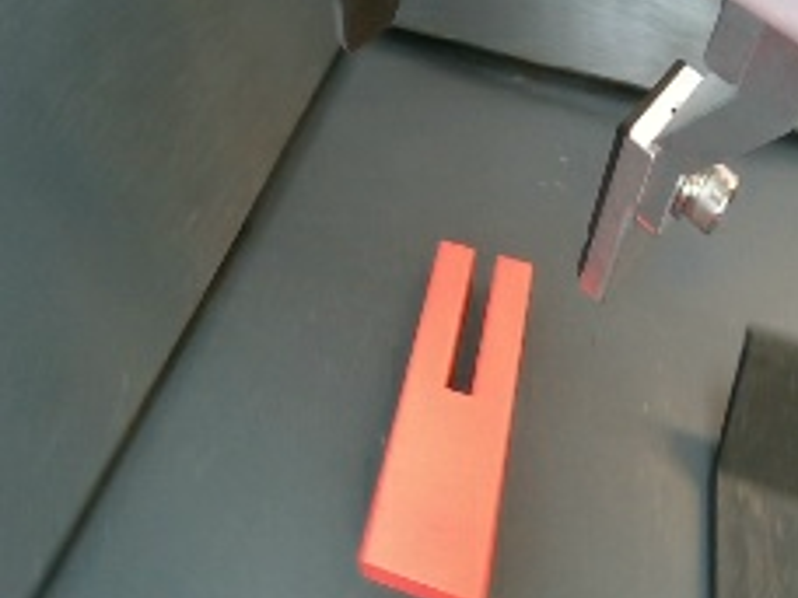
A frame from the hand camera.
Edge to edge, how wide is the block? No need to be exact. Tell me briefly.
The block is approximately 40 millimetres in width.
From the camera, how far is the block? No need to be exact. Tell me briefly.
The depth of the block is 193 millimetres.
